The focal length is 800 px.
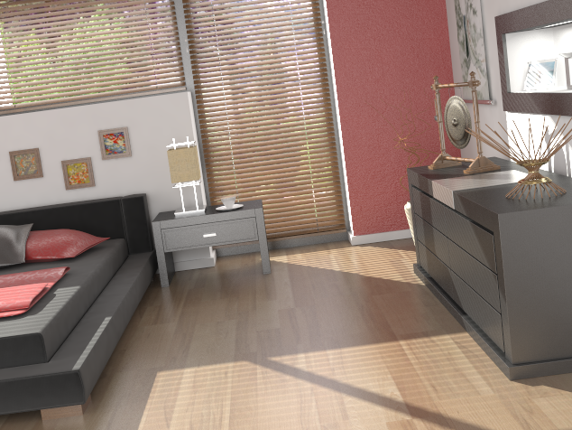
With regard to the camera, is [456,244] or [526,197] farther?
[456,244]

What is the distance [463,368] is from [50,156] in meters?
3.33

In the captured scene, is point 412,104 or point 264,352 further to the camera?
point 412,104

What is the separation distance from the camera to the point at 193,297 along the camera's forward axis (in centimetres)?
470

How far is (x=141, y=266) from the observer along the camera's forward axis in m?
4.83

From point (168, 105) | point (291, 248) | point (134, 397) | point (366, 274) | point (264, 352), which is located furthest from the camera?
point (291, 248)

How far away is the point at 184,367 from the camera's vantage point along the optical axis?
11.5 feet

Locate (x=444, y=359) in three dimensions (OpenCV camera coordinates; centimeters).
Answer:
(63, 57, 321)

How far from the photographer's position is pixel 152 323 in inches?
167

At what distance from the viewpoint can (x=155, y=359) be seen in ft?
12.0

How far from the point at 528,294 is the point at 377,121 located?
2755 millimetres

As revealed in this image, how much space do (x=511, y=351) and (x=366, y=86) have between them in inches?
113

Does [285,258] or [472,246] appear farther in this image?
[285,258]

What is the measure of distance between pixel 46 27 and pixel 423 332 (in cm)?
353

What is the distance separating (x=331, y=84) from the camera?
18.5 ft

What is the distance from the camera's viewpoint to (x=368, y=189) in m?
5.56

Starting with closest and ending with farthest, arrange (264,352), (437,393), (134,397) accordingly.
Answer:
(437,393), (134,397), (264,352)

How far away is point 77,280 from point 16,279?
33 cm

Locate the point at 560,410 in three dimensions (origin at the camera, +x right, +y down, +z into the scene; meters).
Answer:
(0.89, 0.63, 2.64)

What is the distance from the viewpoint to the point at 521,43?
4258mm

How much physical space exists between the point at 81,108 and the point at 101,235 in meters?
0.86

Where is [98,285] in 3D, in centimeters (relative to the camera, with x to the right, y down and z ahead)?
(-100, 38, 427)

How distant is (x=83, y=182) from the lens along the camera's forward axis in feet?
17.6
